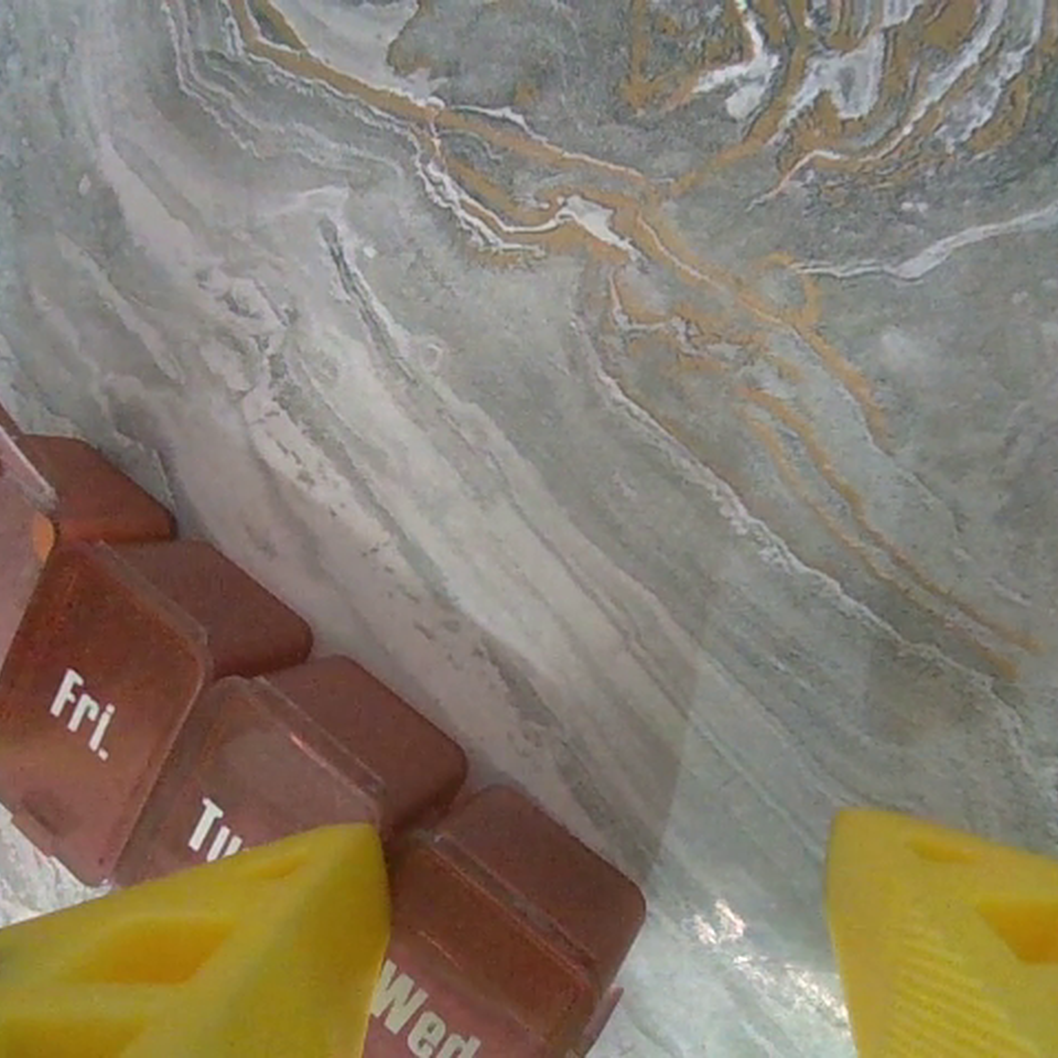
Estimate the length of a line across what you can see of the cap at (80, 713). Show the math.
Actual span ≈ 4.2 cm
Opposite edges: (4, 800), (222, 555)
Span in pixels = √((222 − 4)² + (800 − 555)²) = 328 px
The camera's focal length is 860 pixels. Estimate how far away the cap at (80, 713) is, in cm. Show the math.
Depth = focal length × actual span ÷ span in pixels = 860 × 4.2 ÷ 328 = 11.0 cm
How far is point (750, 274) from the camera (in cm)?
9.9
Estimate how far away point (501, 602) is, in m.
0.112
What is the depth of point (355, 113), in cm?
11.5
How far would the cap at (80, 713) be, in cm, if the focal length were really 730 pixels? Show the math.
Depth = focal length × actual span ÷ span in pixels = 730 × 4.2 ÷ 328 = 9.3 cm
